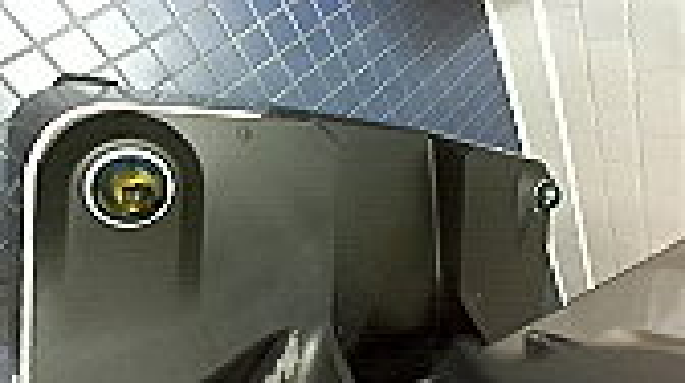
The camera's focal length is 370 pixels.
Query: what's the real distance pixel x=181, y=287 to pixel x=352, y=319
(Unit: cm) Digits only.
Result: 19.4
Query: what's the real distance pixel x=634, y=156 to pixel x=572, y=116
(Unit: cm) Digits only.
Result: 15.4
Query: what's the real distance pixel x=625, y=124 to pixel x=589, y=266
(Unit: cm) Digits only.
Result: 49.3
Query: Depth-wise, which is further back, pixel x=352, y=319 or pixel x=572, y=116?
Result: pixel x=572, y=116
